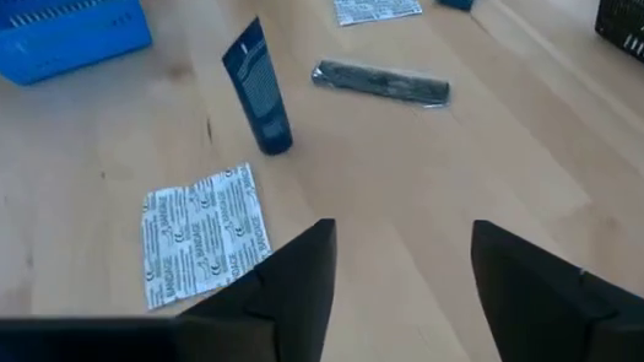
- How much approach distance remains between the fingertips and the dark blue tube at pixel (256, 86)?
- About 173 mm, forward only.
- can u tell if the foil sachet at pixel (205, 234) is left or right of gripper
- Left, I think.
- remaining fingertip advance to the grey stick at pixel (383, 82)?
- Roughly 274 mm ahead of the tips.
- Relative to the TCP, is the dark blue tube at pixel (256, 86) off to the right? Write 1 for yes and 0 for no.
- 0
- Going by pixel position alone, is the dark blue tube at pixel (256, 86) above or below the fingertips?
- In the image, the dark blue tube at pixel (256, 86) is above the fingertips.
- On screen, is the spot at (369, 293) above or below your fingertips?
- The spot at (369, 293) appears below the fingertips in the picture.
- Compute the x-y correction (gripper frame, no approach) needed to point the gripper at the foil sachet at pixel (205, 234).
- Shift 128 mm to the left and 86 mm down.
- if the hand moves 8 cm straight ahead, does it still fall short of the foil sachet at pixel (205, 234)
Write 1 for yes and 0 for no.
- 1
